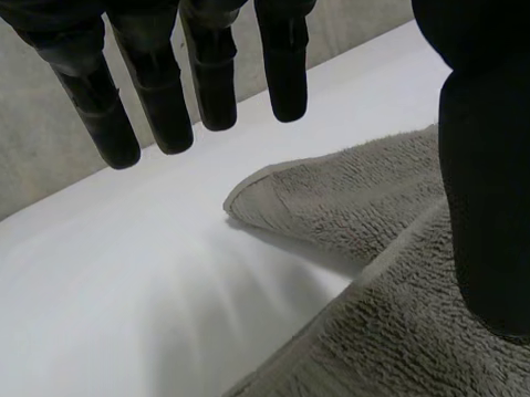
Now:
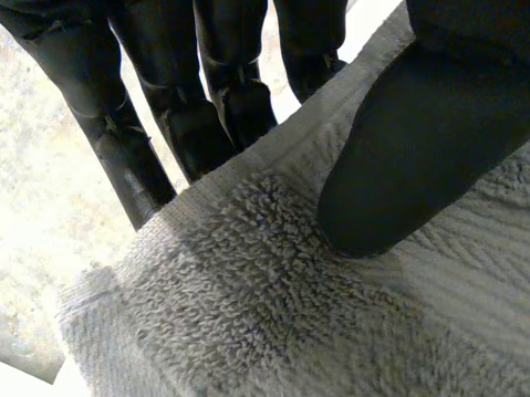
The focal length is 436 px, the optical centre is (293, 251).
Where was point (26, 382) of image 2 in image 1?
out of view
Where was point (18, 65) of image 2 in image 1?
out of view
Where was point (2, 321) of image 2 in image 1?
out of view
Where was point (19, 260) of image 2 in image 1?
out of view
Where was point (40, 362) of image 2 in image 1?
out of view
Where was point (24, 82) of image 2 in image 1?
out of view
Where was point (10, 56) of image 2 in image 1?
out of view
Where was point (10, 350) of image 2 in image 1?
out of view
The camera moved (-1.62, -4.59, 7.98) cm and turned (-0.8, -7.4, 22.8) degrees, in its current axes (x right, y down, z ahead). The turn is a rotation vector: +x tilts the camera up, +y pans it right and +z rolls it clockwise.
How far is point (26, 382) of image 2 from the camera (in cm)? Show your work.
In image 1: out of view, so can't triangulate
Estimated depth ≈ 50.0 cm
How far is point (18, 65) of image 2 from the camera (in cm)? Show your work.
In image 1: out of view, so can't triangulate
Estimated depth ≈ 44.2 cm
